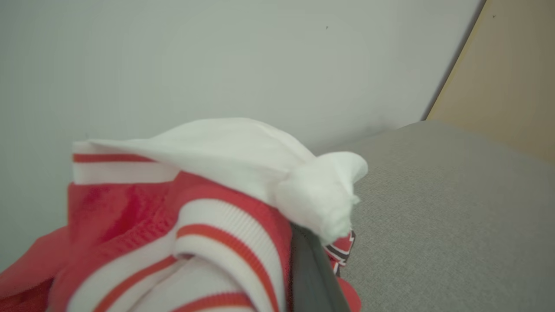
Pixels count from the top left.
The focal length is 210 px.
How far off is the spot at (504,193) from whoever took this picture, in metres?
Roughly 0.303 m.

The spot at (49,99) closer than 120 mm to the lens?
No.

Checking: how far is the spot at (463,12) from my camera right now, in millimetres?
Roughly 574 mm.

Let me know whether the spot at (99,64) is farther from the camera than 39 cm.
No.

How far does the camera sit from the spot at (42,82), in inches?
Roughly 7.9 in.

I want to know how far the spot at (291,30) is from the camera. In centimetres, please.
Roughly 31.8 cm.

